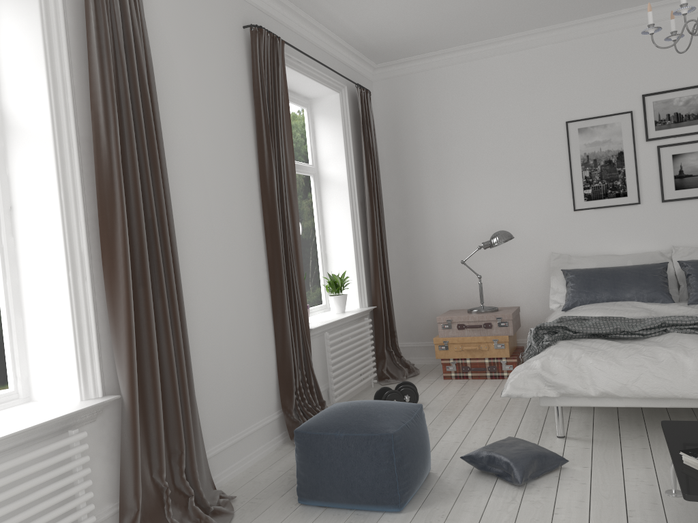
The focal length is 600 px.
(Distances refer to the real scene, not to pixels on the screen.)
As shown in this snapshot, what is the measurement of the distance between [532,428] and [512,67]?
3.42 meters

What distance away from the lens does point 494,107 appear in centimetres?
569

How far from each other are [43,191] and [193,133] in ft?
3.23

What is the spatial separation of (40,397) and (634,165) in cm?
485

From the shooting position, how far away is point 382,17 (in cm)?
481

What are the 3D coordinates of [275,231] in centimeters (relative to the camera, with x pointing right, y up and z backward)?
(-48, 20, -391)

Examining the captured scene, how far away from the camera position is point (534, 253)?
5.62 metres

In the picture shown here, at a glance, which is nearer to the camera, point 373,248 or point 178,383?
point 178,383

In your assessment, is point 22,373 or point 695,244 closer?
point 22,373

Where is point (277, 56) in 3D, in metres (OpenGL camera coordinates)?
(-0.49, 1.39, -4.09)

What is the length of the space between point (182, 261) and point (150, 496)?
114 centimetres

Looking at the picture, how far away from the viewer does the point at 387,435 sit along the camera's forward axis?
2710 mm

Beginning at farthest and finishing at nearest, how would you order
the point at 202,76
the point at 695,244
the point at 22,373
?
the point at 695,244 > the point at 202,76 > the point at 22,373

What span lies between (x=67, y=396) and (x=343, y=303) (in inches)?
113

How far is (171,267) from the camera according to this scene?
2.79m

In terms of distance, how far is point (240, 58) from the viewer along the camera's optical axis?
384 cm

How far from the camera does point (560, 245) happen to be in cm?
552

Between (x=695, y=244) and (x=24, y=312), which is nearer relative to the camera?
(x=24, y=312)

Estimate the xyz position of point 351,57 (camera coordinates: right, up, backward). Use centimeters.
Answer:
(2, 188, -557)

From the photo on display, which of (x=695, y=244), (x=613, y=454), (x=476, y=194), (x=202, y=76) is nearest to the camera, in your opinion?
(x=613, y=454)

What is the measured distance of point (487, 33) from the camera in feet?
17.7

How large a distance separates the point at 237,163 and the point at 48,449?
79.7 inches

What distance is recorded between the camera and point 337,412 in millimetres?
2972
